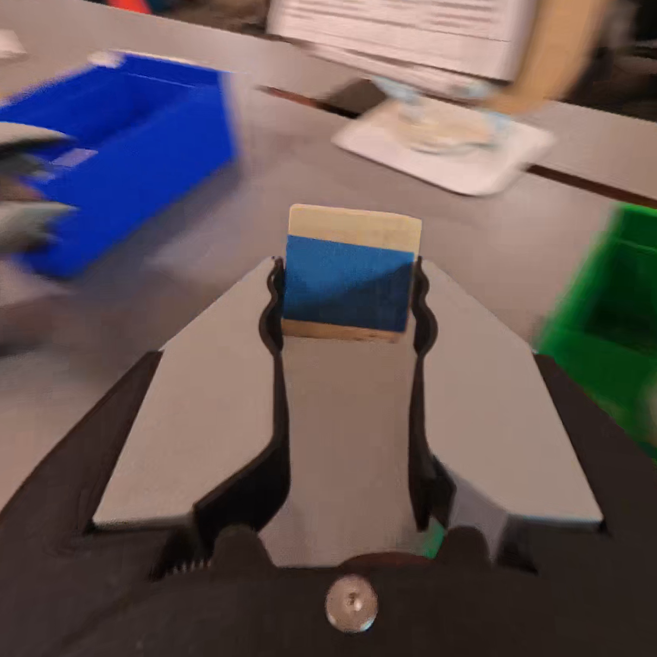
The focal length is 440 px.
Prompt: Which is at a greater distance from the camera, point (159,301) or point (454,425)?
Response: point (159,301)

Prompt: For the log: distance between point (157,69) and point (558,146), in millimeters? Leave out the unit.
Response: 519

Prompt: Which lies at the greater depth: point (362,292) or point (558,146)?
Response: point (558,146)

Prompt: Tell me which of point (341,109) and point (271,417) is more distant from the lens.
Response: point (341,109)

